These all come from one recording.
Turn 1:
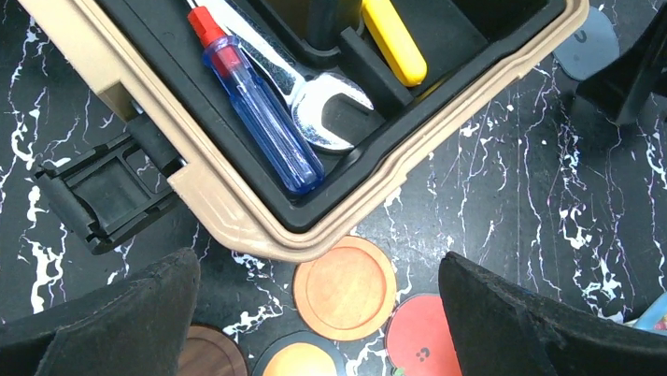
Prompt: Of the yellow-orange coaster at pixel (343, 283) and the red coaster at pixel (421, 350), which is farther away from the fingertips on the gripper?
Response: red coaster

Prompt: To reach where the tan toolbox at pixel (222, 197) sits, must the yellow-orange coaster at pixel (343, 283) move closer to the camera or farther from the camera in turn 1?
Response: closer

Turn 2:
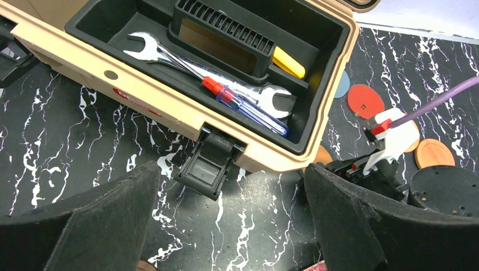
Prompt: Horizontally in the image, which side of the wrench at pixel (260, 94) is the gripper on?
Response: left

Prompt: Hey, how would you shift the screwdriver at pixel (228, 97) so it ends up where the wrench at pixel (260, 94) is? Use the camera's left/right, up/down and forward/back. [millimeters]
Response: 40 to the right / 7 up / 22 forward

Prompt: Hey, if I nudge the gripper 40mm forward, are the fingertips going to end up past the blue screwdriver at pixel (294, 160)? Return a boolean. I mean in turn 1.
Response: false

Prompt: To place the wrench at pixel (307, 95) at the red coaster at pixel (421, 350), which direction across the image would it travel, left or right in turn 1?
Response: right

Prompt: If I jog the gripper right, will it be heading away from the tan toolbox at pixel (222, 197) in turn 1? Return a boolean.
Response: true

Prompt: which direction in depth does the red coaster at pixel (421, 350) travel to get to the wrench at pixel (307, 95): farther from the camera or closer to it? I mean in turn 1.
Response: closer

